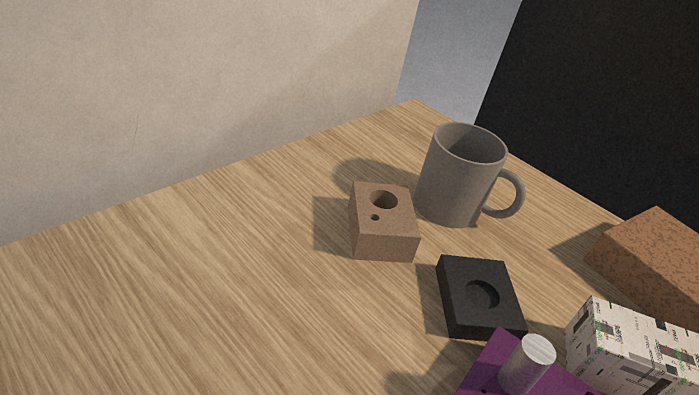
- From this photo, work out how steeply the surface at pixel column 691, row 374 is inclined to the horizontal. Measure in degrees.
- 0°.
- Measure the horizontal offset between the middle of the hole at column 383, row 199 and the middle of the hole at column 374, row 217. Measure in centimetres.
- 3 centimeters.
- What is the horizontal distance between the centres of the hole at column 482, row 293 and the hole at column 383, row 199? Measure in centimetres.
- 14 centimeters.
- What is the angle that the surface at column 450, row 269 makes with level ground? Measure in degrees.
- 0°.
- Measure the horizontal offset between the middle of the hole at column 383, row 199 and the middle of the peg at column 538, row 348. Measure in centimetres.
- 21 centimeters.
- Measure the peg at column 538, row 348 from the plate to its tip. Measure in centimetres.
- 5 centimeters.
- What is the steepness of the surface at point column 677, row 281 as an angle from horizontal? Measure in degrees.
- 1°.
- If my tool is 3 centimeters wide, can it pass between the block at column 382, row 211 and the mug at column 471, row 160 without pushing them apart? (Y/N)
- N.
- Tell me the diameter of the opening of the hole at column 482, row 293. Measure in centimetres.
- 3 centimeters.
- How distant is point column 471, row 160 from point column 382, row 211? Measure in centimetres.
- 15 centimeters.
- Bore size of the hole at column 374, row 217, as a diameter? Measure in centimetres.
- 1 centimeter.
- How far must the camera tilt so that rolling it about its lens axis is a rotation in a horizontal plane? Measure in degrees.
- 51°.
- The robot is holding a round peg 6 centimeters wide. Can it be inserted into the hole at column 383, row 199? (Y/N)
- N.
